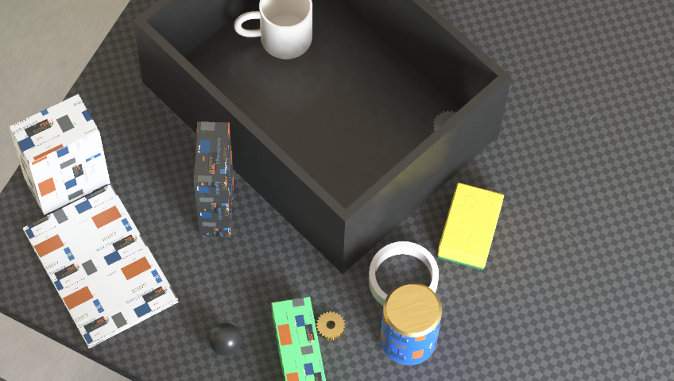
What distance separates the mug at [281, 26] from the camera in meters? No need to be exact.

2.6 meters

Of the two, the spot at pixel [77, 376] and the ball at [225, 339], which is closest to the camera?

the ball at [225, 339]

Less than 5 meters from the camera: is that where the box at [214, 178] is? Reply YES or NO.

YES

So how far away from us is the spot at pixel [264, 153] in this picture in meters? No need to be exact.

2.5 meters

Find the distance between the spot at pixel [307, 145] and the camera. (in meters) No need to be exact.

2.7 meters

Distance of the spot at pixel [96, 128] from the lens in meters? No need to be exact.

2.5 meters

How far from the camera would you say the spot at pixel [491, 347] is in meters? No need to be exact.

2.5 meters

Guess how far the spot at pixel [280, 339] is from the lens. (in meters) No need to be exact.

2.5 meters

